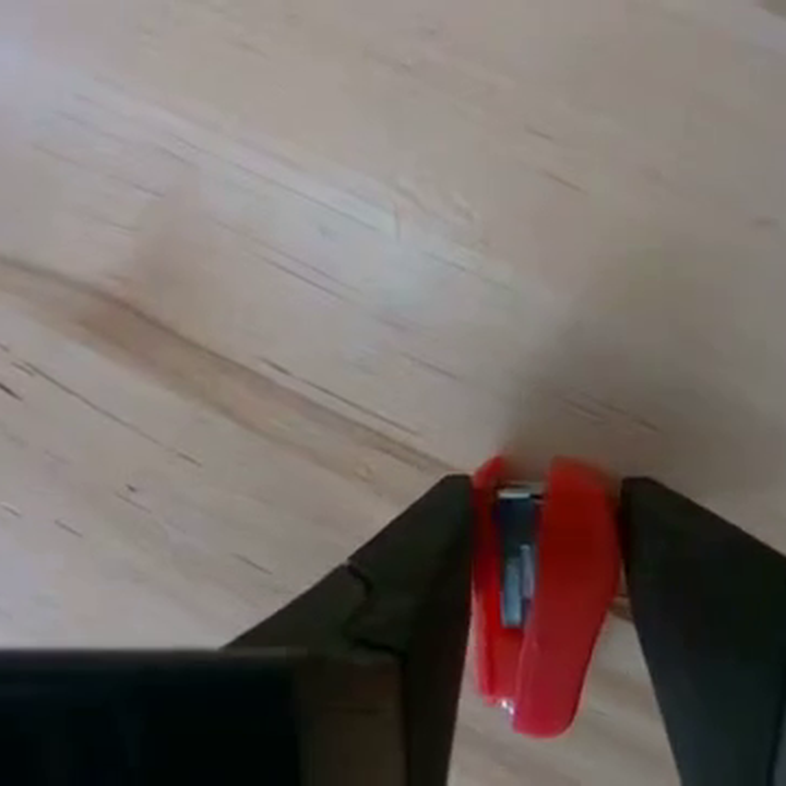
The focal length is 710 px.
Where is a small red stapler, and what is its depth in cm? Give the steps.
Position in the image: (542, 590)
Edge pixels: (546, 470), (546, 736)
Size in the image = 736 - 470 = 266 px
Actual size ~ 4.0 cm
Depth = focal length * actual size / size in the image = 710 * 4.0 / 266 = 10.7 cm
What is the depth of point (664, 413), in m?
0.11
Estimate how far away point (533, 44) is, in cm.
11.2
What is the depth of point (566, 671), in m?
0.10
